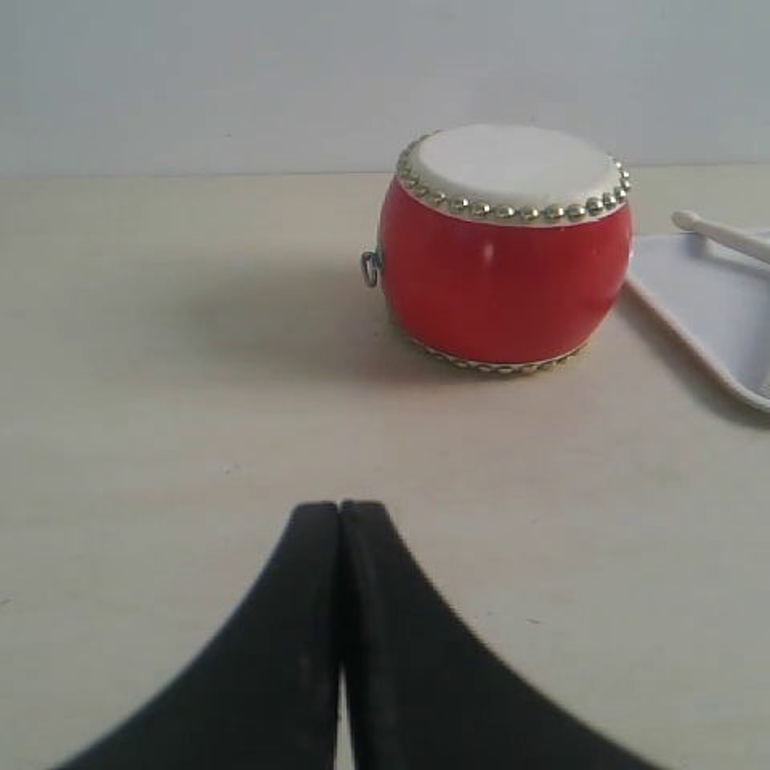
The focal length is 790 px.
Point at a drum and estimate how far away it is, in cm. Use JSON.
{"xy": [499, 263], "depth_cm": 38.7}
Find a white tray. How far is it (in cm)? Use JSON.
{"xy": [727, 303], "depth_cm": 49.9}
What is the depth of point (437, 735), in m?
0.062
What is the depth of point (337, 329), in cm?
47.2
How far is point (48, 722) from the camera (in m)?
0.273
